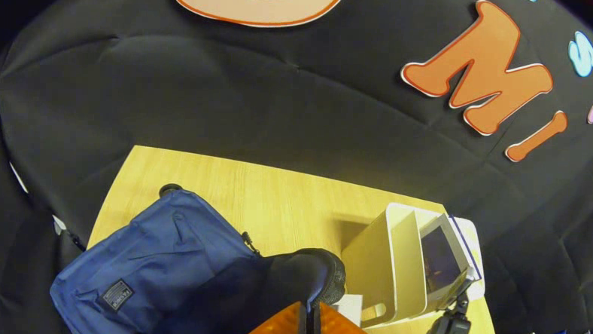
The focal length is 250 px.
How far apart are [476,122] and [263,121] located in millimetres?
501

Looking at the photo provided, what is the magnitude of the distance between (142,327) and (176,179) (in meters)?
0.377

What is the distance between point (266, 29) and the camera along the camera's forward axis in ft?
1.086

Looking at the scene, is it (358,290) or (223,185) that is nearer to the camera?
(358,290)

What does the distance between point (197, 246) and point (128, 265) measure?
4.40 inches

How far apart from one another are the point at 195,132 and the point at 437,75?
1.709ft

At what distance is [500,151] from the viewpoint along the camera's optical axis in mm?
523

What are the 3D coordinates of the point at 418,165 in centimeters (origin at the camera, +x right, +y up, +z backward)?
(34.7, 1.7, -62.8)

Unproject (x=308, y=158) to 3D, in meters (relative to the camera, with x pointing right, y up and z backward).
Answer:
(0.029, 0.024, -0.608)

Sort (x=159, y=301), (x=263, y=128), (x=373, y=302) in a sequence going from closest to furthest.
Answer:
1. (x=159, y=301)
2. (x=373, y=302)
3. (x=263, y=128)

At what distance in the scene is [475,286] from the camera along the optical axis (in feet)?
1.315

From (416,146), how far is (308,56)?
0.371 m

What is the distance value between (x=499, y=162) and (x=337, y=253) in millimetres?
609

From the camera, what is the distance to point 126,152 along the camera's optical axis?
1.676 ft

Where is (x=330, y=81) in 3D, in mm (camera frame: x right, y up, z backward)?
(61, 183, -419)

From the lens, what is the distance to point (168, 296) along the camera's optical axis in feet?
0.798

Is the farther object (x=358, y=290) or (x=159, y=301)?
(x=358, y=290)

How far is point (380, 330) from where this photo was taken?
1.210 ft

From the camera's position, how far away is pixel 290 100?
0.459 metres

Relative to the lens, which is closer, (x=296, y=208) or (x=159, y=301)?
(x=159, y=301)

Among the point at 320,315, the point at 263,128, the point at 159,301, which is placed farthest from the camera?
the point at 263,128

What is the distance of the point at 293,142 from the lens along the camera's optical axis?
558mm

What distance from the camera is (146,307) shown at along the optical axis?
0.710 feet
